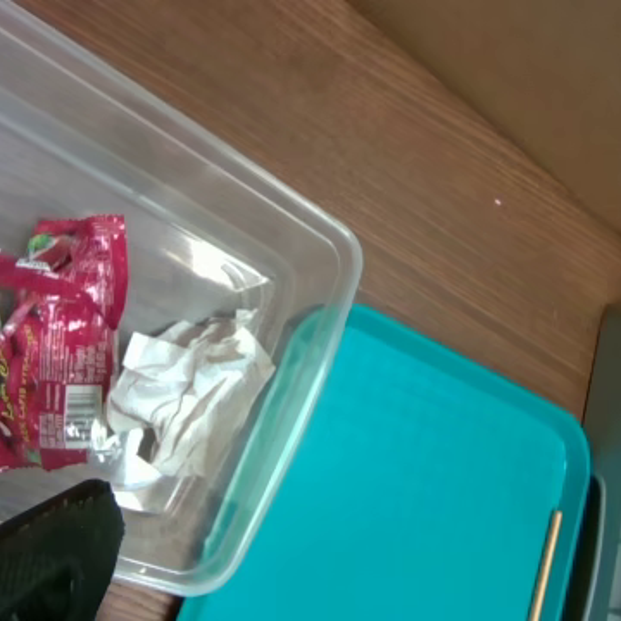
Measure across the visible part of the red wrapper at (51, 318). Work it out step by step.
Real span ≈ 12.5 cm
Endpoints: (47, 470), (55, 222)
Apparent span = √((55 - 47)² + (470 - 222)²) = 248 px
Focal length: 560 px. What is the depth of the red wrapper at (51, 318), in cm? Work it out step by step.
Depth = focal length · real span / apparent span = 560 · 12.5 / 248 = 28.2 cm
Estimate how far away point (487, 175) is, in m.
0.491
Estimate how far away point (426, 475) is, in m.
0.421
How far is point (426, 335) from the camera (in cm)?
43.8
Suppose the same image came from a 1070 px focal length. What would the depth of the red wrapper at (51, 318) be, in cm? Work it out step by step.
Depth = focal length · real span / apparent span = 1070 · 12.5 / 248 = 53.9 cm
